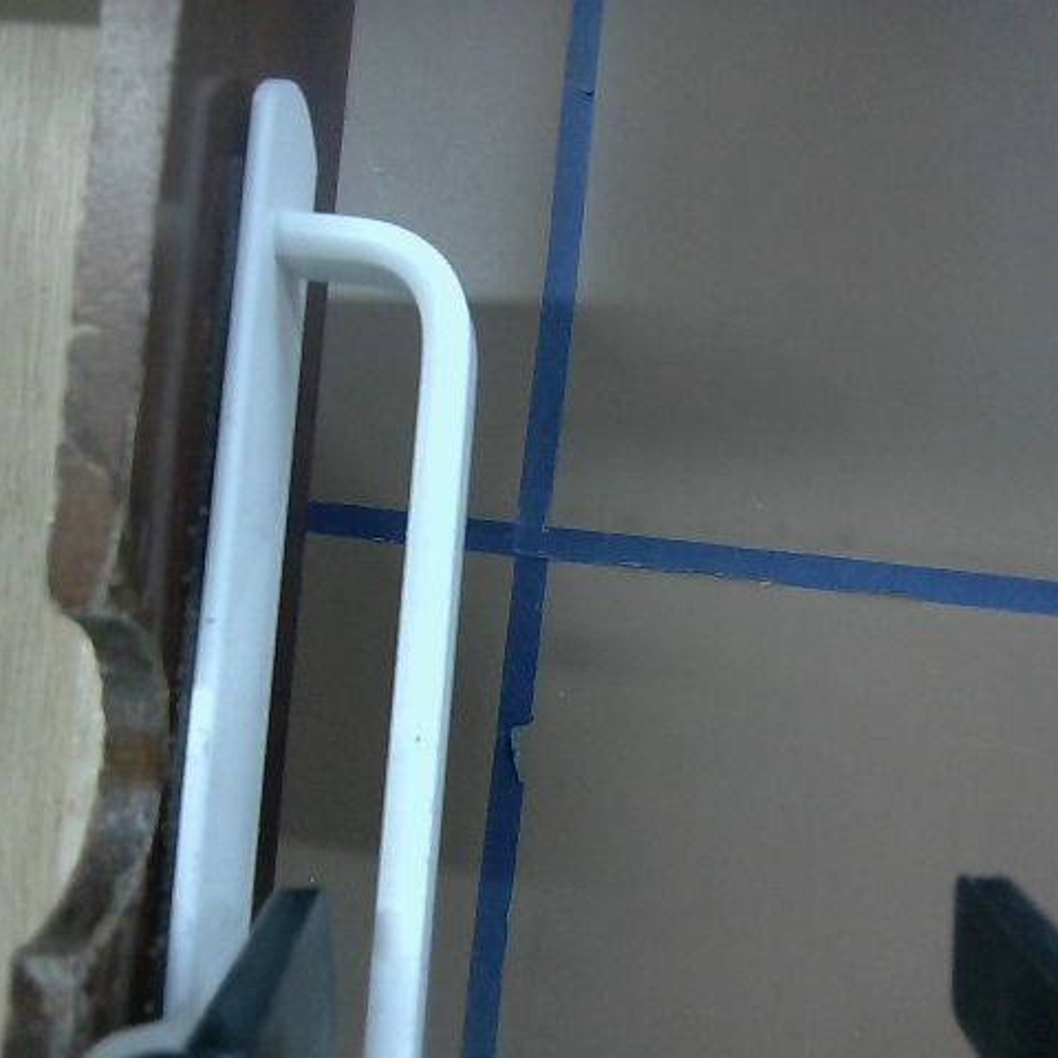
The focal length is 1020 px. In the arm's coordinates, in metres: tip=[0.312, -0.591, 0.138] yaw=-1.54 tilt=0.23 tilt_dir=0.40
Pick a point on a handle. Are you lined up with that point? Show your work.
Handle: pixel (426, 660)
Spot straight below the gripper: (644, 787)
Offset right in the picture ≈ -0.029 m
Offset up in the picture ≈ 0.039 m
Picture right, in the arm's axes = (cos(yaw), sin(yaw)) = (cos(-1.54), sin(-1.54)) = (0.031, -1.000)
Picture up, in the arm's axes = (-sin(yaw), cos(yaw)) = (1.000, 0.031)
Move = offset right * picture right + offset up * picture up = -0.029 * (0.031, -1.000) + 0.039 * (1.000, 0.031) = (0.038, 0.030) m
Target = tip + move = (0.312, -0.591) + (0.038, 0.030) = (0.350, -0.561) m
Length of the move = sqrt(0.038^2 + 0.030^2) = 0.048 m
Lined up (within 0.02 m)? 0.048 >= 0.02, so no
